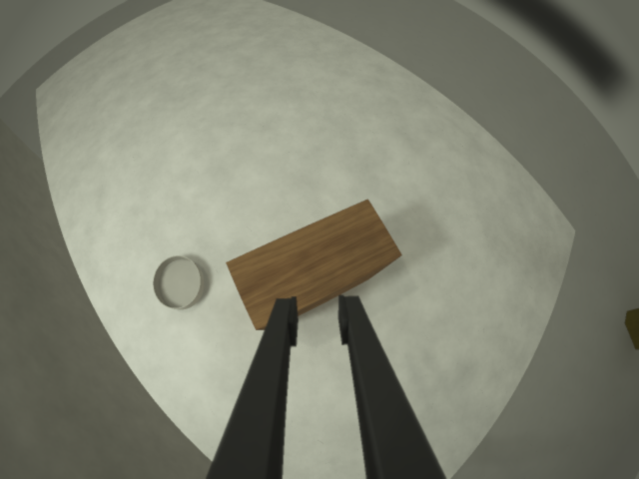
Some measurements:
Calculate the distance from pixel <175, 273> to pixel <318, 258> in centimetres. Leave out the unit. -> 25
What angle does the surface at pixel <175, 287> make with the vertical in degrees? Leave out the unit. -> 90
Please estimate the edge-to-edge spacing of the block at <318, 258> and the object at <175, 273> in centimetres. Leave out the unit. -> 7
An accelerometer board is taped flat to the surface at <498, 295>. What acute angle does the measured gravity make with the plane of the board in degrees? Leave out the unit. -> 90
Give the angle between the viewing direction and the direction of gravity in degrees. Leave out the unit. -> 20
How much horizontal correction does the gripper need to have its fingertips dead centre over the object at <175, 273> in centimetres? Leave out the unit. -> 19
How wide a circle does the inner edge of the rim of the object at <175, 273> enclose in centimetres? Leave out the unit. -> 8
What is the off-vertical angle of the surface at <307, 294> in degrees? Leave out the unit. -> 90
